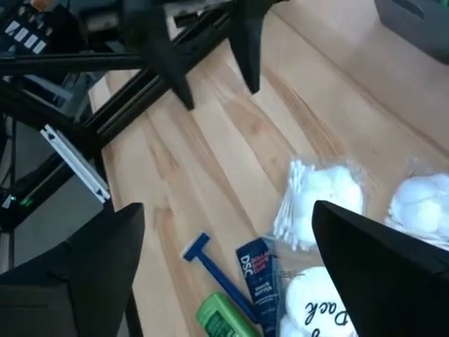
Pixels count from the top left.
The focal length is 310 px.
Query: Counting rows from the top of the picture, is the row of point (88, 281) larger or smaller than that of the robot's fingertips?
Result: Larger.
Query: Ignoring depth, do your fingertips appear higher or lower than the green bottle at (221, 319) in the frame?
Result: Higher.
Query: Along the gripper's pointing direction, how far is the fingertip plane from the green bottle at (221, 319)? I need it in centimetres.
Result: 13.0cm.
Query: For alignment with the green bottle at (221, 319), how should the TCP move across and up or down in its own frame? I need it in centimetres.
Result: Right: 0.4cm, down: 18.8cm.
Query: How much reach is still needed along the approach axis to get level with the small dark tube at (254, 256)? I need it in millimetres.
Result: 174mm.
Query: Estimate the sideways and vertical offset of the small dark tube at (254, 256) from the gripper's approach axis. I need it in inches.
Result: Right: 1.6in, down: 5.8in.
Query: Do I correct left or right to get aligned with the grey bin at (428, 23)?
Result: Right.
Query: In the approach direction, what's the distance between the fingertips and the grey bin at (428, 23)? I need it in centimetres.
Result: 20.3cm.
